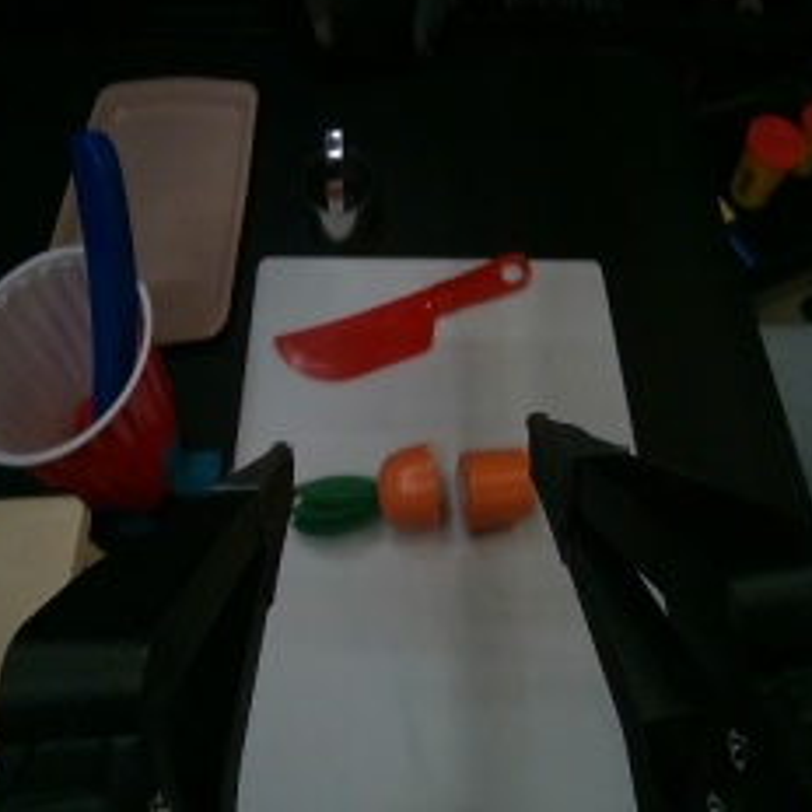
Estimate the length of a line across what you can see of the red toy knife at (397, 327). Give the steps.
Physical size ≈ 17.5 cm
Opposite edges: (290, 366), (528, 281)
Apparent size = √((528 - 290)² + (366 - 281)²) = 253 px
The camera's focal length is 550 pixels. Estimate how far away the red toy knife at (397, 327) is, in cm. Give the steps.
Distance = focal length × physical size / apparent size = 550 × 17.5 / 253 = 38.0 cm
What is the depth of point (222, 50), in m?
0.494
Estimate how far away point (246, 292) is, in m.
0.395
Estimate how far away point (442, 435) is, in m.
0.355
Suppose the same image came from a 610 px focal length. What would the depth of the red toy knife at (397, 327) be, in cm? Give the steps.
Distance = focal length × physical size / apparent size = 610 × 17.5 / 253 = 42.2 cm
